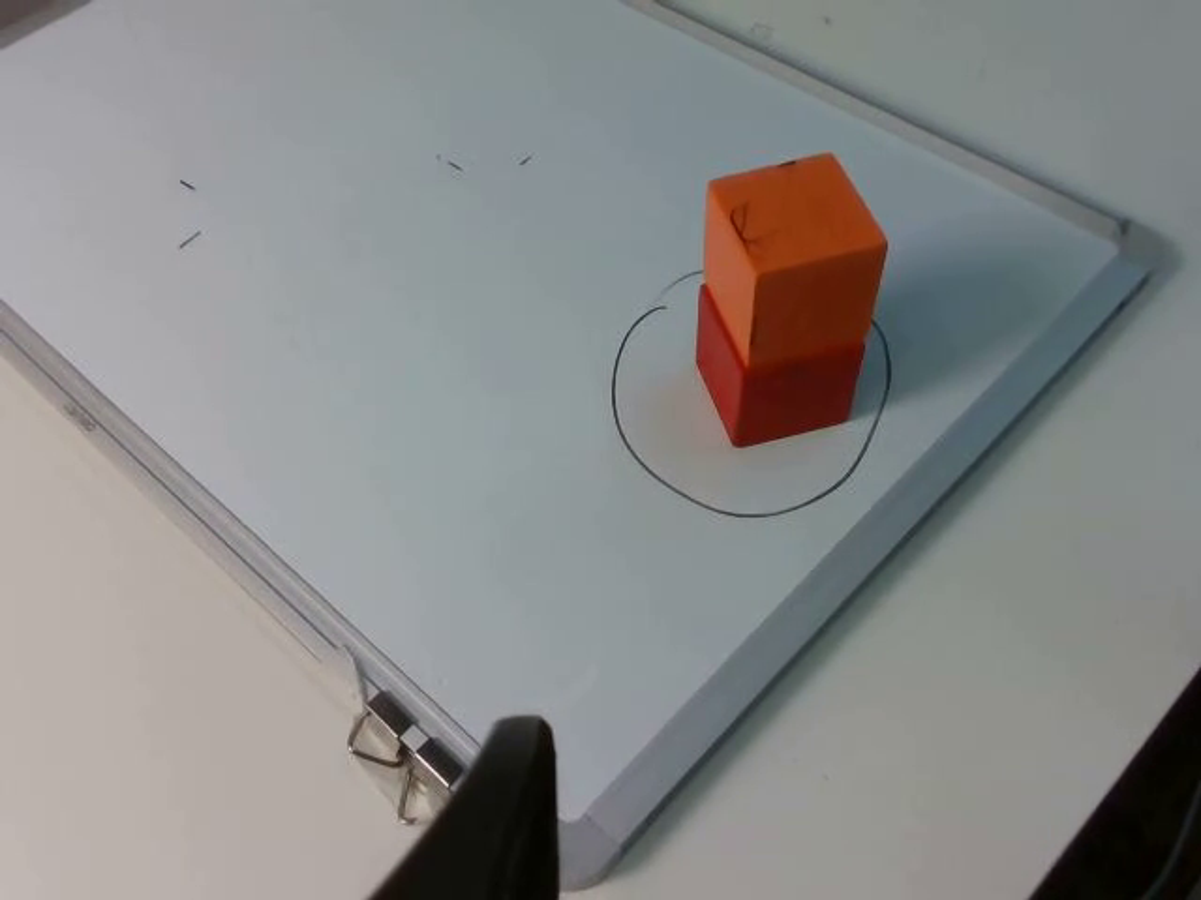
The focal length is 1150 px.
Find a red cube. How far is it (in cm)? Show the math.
Position in the image: (787, 385)
Edge pixels: (696, 357), (848, 411)
Span in the image = sqrt((848 - 696)^2 + (411 - 357)^2) = 161 px
True span ≈ 6.8 cm
Depth = focal length * true span / span in the image = 1150 * 6.8 / 161 = 48.6 cm
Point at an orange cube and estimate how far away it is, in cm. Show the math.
Position in the image: (792, 254)
Edge pixels: (772, 168), (819, 354)
Span in the image = sqrt((819 - 772)^2 + (354 - 168)^2) = 192 px
True span ≈ 7.1 cm
Depth = focal length * true span / span in the image = 1150 * 7.1 / 192 = 42.5 cm
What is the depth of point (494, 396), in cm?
50.2
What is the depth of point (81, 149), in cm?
61.7
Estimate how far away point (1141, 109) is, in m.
0.609
